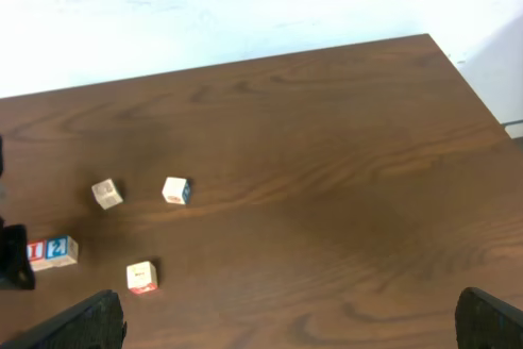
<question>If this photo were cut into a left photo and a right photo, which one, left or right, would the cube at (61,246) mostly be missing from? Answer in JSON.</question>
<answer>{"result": "right"}</answer>
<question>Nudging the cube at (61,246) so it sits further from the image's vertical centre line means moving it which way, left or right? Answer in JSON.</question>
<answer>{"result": "left"}</answer>
